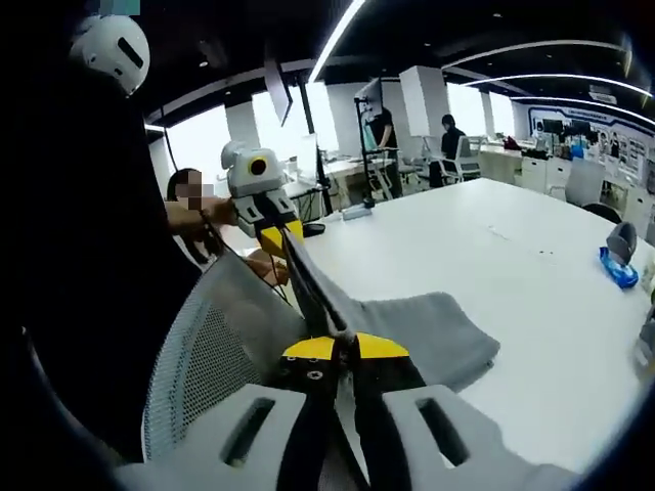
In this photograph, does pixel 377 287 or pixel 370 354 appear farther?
pixel 377 287

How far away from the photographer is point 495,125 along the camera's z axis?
434.0cm

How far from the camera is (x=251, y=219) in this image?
0.252m

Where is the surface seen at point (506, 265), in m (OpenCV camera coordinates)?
(0.389, 0.064, 0.394)

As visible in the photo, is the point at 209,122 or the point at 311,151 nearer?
the point at 311,151

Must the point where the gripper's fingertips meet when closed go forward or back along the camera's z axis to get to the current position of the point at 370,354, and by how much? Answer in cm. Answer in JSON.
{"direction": "back", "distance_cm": 4.4}

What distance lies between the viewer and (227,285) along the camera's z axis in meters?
0.281

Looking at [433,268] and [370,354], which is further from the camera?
[433,268]

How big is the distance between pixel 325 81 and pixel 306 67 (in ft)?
3.173

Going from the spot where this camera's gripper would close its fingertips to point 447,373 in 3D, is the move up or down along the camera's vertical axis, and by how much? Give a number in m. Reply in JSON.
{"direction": "down", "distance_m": 0.125}

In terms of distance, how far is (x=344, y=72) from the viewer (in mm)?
3759

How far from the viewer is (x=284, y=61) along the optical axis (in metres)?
2.891

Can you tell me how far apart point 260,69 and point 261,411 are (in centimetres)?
447.9

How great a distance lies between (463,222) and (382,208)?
1.180 ft

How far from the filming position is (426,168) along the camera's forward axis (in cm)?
319.7

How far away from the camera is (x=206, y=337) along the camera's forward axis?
19.8cm

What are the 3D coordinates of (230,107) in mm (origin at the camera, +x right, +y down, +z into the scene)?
(-2355, -2819, 3622)

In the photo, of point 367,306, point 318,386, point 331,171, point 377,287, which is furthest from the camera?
point 331,171

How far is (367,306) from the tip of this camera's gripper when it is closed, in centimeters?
25.7

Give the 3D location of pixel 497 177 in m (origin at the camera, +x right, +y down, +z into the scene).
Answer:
(2.536, -0.973, 2.691)

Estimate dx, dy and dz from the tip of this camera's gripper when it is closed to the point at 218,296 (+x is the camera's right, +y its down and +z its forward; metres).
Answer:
(-0.177, 0.024, 0.127)

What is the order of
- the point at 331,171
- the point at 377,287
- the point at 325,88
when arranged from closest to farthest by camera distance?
the point at 377,287 → the point at 331,171 → the point at 325,88

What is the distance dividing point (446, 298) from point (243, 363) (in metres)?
0.343

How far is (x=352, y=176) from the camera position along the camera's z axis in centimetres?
291.7

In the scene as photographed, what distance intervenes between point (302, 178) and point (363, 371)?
1.139 metres

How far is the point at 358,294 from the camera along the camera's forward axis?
0.439m

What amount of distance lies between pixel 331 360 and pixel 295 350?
0.018 m
